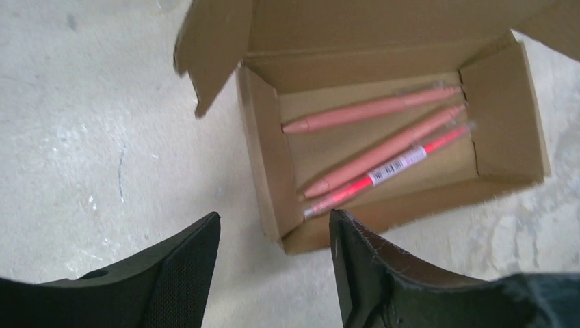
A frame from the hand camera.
how far do the fingers have to go forward to get to the box near column 327, row 54
I need it in millimeters.

72

left/right distance from the fingertips to the box near column 327, row 54
I need it in millimeters. Count left as positive.

-26

